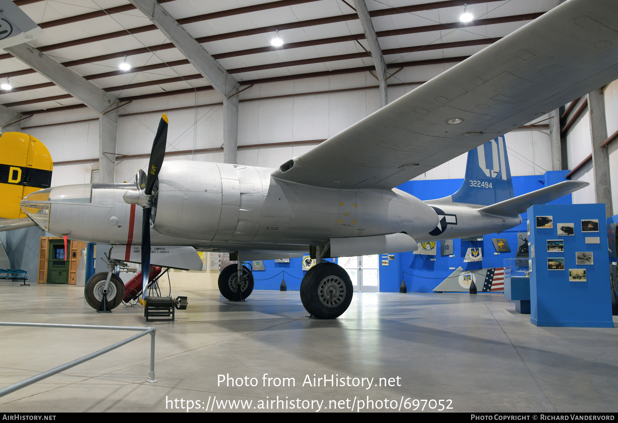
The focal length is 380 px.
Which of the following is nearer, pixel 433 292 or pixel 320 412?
pixel 320 412

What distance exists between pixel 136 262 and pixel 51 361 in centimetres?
438

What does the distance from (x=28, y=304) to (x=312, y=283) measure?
285 inches

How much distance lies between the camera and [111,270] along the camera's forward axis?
8172 millimetres

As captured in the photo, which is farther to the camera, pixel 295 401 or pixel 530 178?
pixel 530 178

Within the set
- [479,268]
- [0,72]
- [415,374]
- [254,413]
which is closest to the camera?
[254,413]

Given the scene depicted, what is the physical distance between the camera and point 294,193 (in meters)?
6.61

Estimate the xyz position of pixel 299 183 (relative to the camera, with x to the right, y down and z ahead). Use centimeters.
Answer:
(-16, -50, 674)

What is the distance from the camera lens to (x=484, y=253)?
53.0ft

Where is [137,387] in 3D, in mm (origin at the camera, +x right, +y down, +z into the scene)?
(-1270, 1302, 2824)

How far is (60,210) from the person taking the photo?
7.43 metres

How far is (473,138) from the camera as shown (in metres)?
5.56

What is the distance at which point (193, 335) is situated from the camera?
17.1ft

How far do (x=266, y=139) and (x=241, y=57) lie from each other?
409 centimetres

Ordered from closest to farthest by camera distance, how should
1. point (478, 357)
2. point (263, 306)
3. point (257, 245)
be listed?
point (478, 357) → point (257, 245) → point (263, 306)

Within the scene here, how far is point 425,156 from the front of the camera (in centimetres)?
617

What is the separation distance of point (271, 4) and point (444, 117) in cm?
1236

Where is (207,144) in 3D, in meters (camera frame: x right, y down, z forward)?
(-5.48, -3.60, 20.62)

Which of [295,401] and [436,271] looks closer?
[295,401]

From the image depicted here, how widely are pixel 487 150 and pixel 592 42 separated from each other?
8124 mm

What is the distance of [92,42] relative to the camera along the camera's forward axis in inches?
673

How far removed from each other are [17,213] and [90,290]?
496cm

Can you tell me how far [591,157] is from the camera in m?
12.3
